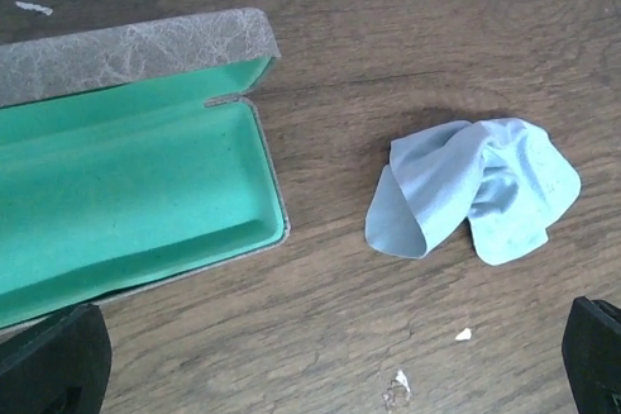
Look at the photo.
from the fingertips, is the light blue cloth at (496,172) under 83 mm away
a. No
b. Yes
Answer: a
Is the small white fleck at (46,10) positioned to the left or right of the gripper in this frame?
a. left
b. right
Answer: a
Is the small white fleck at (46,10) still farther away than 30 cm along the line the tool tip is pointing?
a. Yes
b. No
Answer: b
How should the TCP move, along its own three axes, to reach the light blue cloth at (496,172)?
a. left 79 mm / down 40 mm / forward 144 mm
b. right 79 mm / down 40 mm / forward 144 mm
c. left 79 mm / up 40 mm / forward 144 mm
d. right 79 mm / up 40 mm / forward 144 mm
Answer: b
